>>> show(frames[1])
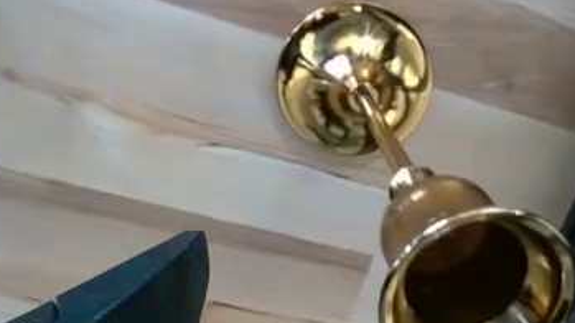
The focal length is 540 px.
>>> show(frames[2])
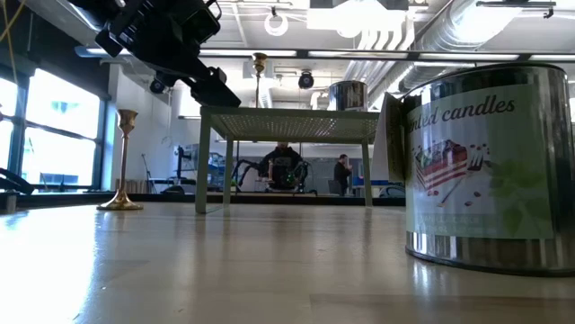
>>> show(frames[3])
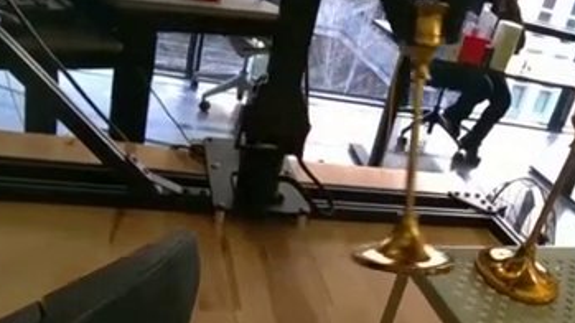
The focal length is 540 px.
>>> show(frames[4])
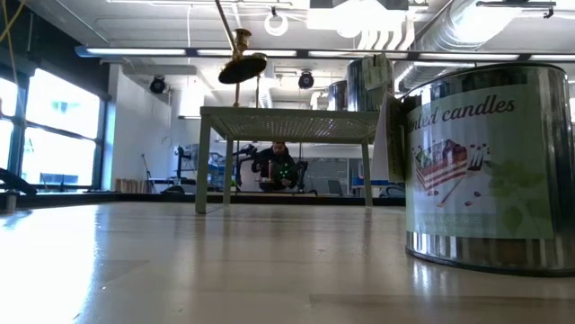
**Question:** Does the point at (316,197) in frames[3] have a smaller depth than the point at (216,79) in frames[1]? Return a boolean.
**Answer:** false

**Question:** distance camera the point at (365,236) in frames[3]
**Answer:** 28.5 inches

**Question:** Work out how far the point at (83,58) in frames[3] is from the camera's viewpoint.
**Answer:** 42.0 inches

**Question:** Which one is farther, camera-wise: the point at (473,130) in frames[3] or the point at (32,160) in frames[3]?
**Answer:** the point at (473,130) in frames[3]

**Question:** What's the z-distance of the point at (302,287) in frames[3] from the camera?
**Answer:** 23.6 inches

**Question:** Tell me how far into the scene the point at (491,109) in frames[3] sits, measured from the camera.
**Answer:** 125.0 inches

